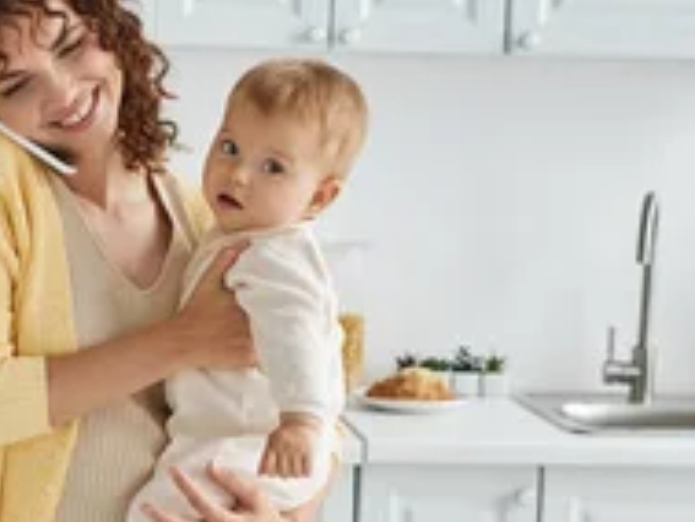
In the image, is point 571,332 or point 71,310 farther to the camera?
point 571,332

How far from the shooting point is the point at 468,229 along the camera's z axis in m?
3.66

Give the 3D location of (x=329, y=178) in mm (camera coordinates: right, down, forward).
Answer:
(-16, -70, 1791)

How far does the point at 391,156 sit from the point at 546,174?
0.28 m

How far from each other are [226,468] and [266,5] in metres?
1.58

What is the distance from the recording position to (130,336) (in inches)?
65.9

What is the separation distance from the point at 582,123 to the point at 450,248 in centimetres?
32

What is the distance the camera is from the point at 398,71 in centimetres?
358

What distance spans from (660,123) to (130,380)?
2.17 metres

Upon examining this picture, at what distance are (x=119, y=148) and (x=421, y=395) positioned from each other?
5.26ft

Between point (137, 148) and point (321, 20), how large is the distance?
147 cm

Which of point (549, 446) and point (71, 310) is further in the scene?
point (549, 446)

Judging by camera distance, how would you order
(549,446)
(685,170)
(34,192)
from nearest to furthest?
(34,192) < (549,446) < (685,170)

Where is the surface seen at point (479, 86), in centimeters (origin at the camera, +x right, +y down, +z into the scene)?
(23, -30, 361)

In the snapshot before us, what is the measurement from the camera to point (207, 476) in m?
1.70

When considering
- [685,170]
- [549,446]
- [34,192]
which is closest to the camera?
[34,192]

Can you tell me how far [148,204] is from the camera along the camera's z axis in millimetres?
1796

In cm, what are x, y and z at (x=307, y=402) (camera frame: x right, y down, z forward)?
(-3, 11, 168)

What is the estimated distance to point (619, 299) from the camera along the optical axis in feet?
12.2

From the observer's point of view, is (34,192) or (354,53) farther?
(354,53)

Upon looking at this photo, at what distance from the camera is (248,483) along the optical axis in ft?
5.60

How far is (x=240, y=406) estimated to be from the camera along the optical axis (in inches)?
68.2

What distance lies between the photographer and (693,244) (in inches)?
147
